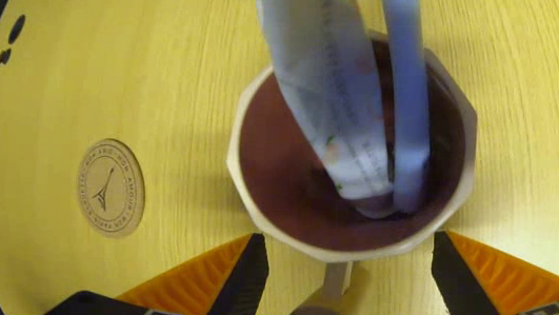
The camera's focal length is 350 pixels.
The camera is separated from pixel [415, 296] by 18.0cm.
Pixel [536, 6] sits 15.6cm from the camera.
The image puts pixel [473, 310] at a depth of 8.9cm.
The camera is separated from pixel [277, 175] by 13.1cm.
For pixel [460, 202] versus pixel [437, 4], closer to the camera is pixel [460, 202].
